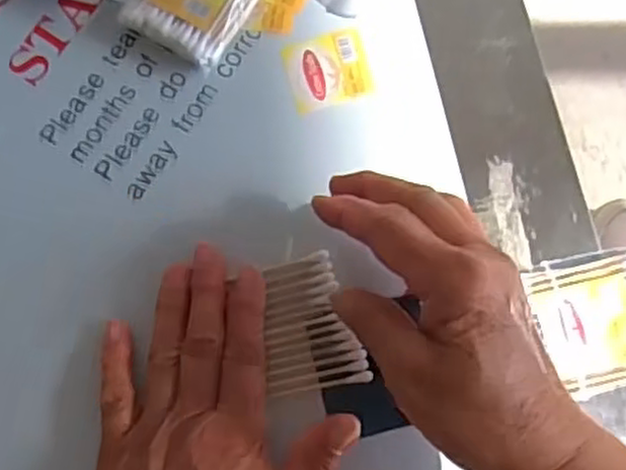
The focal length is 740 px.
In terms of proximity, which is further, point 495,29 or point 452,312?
point 495,29

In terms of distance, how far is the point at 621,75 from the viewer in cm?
86.7

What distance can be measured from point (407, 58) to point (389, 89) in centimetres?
2.1

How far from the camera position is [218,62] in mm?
388

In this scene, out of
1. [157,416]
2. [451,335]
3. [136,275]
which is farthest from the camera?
[136,275]

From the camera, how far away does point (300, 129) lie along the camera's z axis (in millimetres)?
382

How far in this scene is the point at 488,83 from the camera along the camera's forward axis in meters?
0.381

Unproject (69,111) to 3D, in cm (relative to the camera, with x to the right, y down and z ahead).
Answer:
(-12.9, -6.5, 38.8)

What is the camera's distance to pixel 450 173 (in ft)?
1.215

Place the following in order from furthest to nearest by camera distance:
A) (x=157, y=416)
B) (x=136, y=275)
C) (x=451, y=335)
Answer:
(x=136, y=275) → (x=157, y=416) → (x=451, y=335)

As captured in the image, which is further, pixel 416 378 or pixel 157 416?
pixel 157 416

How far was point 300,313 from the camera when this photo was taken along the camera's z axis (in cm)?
35.5

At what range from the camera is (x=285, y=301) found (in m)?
0.356

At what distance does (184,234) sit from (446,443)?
0.558ft

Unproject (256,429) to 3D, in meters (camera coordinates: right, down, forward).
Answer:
(-0.025, 0.085, 0.323)

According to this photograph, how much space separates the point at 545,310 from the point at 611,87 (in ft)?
2.007

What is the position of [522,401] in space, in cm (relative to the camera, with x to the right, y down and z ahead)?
(7.4, 5.9, 26.3)

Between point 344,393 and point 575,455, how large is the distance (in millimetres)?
117

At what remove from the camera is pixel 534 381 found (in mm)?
269

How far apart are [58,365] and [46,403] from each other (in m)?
0.019

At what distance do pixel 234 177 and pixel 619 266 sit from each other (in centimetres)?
19.2

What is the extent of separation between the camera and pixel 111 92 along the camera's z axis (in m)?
0.390

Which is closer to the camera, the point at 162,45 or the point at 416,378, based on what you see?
the point at 416,378
